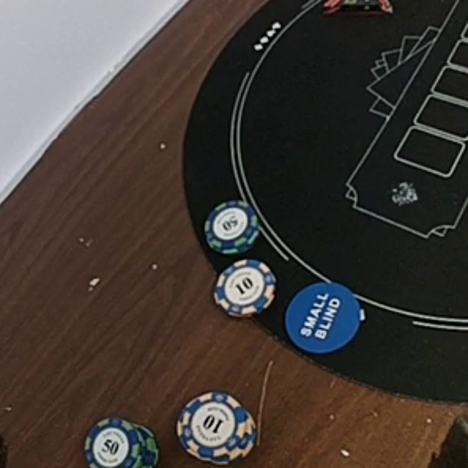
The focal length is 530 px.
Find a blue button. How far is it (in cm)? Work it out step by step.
Pixel: (322, 314)
Endpoints: (289, 335), (356, 301)
Size in the image = √((356 − 289)² + (335 − 301)²) = 75 px
Actual size ≈ 4.8 cm
Distance = focal length × actual size ÷ size in the image = 530 × 4.8 ÷ 75 = 33.9 cm
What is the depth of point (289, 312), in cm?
33.5
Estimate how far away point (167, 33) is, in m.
0.589
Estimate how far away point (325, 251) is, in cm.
35.5
